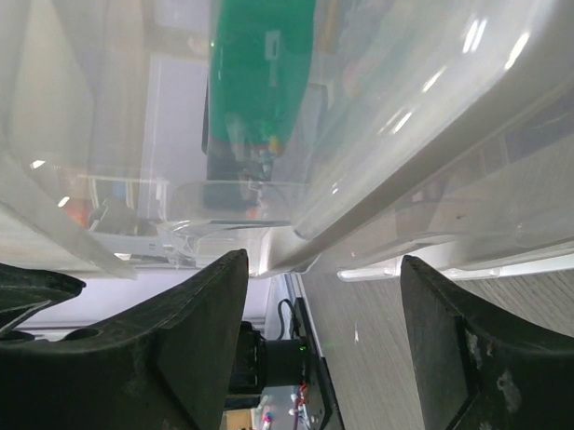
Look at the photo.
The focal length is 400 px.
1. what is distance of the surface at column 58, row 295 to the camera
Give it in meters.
approximately 0.163 meters
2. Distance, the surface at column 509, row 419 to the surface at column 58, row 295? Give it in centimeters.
approximately 16.0 centimeters
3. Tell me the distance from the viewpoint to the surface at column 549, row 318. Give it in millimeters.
approximately 181 millimeters
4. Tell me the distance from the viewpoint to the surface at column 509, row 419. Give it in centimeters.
approximately 5.8 centimeters
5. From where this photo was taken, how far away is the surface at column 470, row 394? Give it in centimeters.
approximately 7.3 centimeters
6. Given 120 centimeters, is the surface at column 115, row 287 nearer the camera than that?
yes
